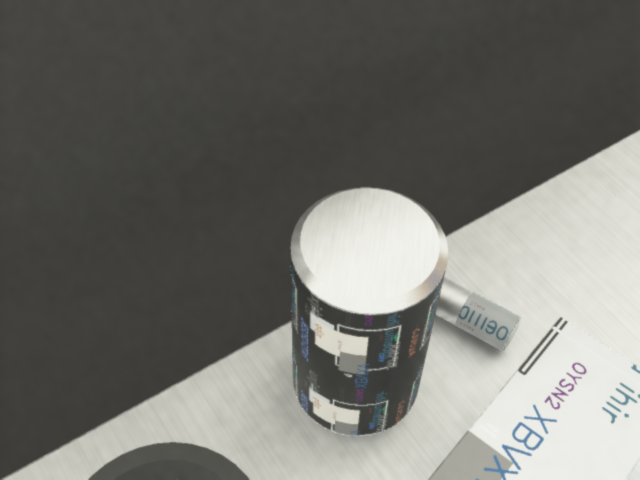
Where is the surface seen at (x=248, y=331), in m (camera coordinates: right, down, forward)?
(-0.060, 0.076, 0.722)

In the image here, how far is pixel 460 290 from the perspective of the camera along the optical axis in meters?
0.467

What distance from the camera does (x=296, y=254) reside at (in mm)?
356

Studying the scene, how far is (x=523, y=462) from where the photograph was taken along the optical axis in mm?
354

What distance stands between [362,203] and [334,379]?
0.082 metres

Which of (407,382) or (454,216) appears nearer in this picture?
(407,382)

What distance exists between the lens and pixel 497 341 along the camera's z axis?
1.498ft

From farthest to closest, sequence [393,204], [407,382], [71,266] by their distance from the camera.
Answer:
[71,266] → [407,382] → [393,204]

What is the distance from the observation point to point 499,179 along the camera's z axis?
794 millimetres

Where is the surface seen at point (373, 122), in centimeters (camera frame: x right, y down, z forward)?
(3.8, -8.4, 61.6)

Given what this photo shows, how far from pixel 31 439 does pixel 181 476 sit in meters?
0.275

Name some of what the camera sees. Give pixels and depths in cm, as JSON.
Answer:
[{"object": "can", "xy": [363, 307], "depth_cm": 34.2}]

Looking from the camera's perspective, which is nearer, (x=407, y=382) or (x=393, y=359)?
(x=393, y=359)

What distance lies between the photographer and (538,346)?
15.25 inches

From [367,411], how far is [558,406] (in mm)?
90

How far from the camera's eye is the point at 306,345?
386 millimetres

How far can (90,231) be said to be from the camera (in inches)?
20.65
